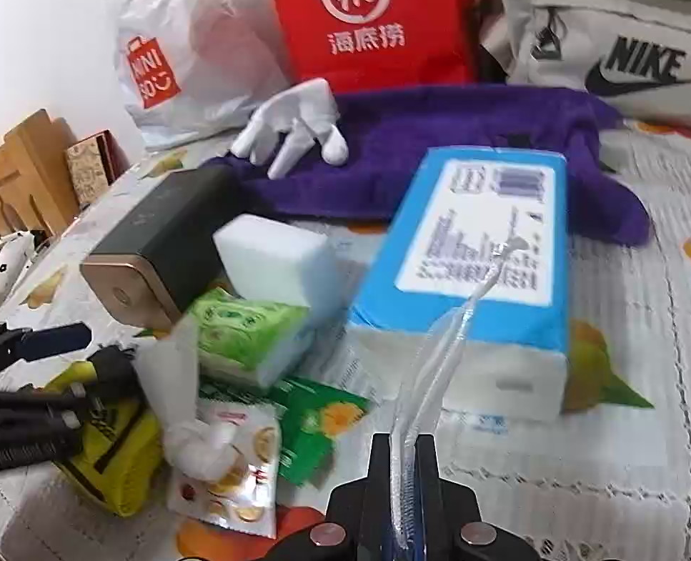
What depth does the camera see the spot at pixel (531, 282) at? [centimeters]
16.8 centimeters
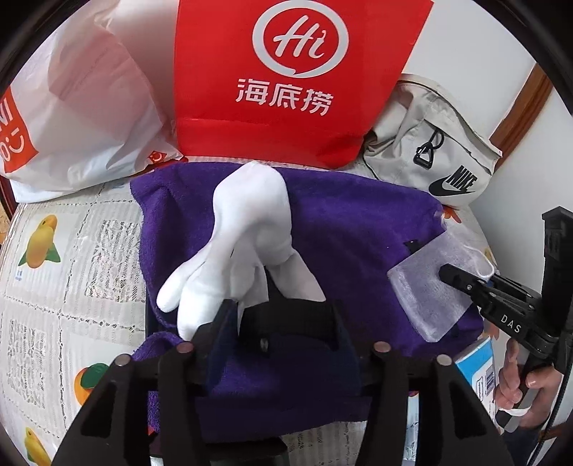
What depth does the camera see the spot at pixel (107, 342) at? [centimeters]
11.8 centimeters
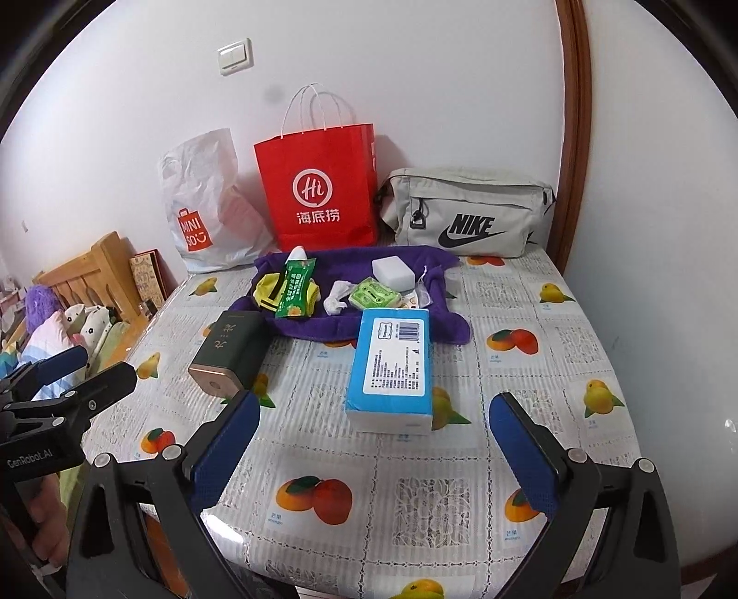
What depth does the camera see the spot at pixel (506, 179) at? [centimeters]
50.5 centimeters
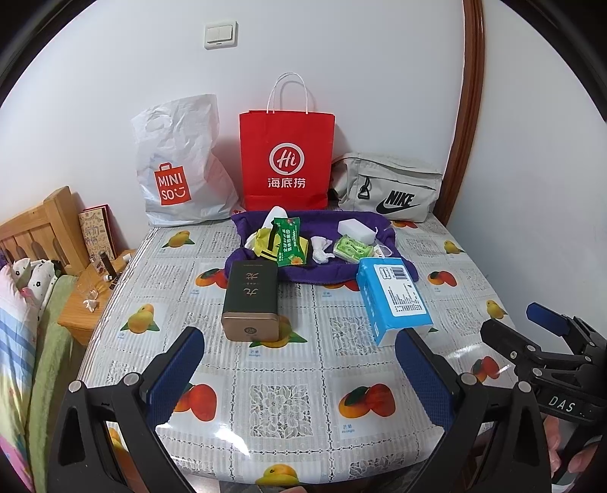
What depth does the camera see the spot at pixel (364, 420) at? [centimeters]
25.2 centimeters
